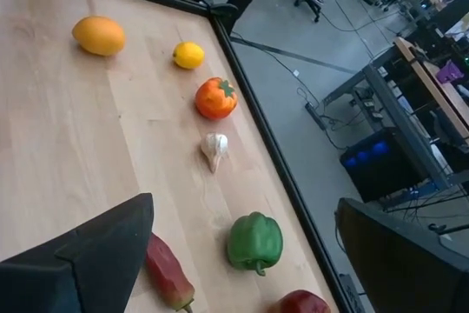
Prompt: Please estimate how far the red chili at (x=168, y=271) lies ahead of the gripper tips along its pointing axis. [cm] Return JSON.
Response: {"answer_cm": 17}

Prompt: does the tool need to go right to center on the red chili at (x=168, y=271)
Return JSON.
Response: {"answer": false}

